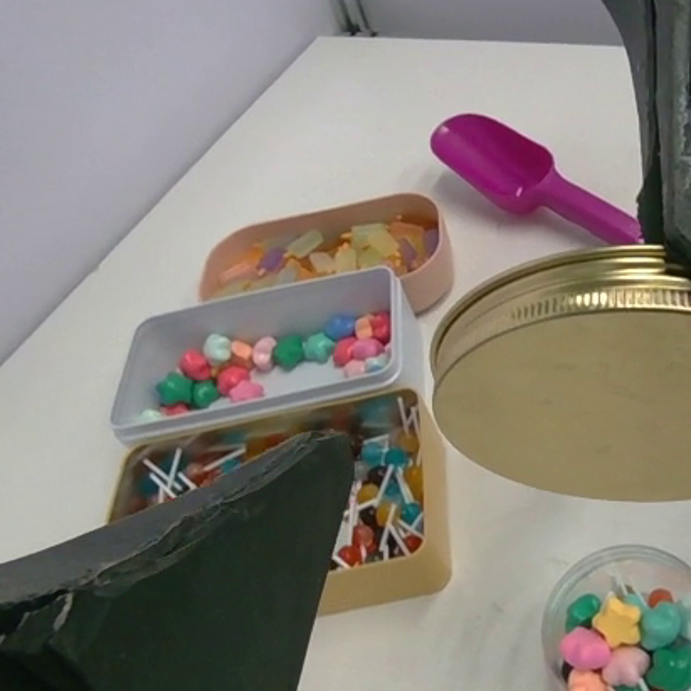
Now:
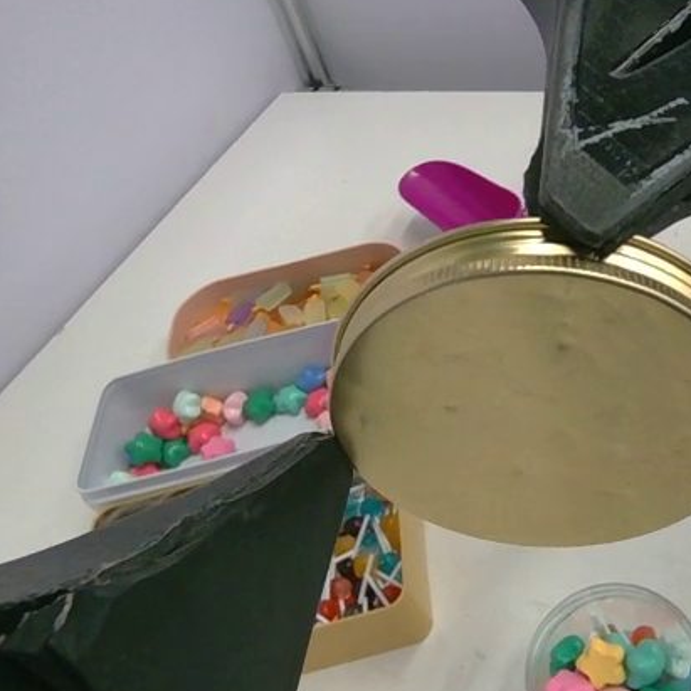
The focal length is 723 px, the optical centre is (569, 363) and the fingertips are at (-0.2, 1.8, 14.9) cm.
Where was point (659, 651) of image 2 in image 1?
[676, 614]
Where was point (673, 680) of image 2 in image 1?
[688, 643]
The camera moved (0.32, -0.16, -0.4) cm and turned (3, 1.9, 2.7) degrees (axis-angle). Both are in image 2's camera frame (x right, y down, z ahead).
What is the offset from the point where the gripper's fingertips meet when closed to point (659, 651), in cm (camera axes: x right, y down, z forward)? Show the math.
Match in image 1: (676, 614)
Lens distortion: small
With the camera's turn undone = (676, 614) rotated by (-3, -1.9, -2.7) degrees = (666, 651)
Disparity in x = 666 - 659 = 7 px, too small to triangulate
Depth by eye ~ 34.7 cm
Right of the camera = (x - centre x) * depth / focal length = (659 - 569) * 34.7 / 723 = 4.3 cm
Down from the camera = (y - centre y) * depth / focal length = (651 - 363) * 34.7 / 723 = 13.8 cm
From the fingertips = (right, down, depth) - fingertips = (4.3, 13.8, 34.7) - (-0.2, 1.8, 14.9) = (4.5, 12.0, 19.8) cm
Between the fingers? no
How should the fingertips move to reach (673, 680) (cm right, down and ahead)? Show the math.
Match in image 1: (688, 643)
Lens distortion: small
With the camera's turn undone = (688, 643) rotated by (-3, -1.9, -2.7) degrees = (680, 680)
Disparity in x = 680 - 673 = 7 px, too small to triangulate
Depth by eye ~ 34.4 cm
Right of the camera = (x - centre x) * depth / focal length = (673 - 569) * 34.4 / 723 = 4.9 cm
Down from the camera = (y - centre y) * depth / focal length = (680 - 363) * 34.4 / 723 = 15.1 cm
From the fingertips = (right, down, depth) - fingertips = (4.9, 15.1, 34.4) - (-0.2, 1.8, 14.9) = (5.1, 13.3, 19.5) cm
Between the fingers? no
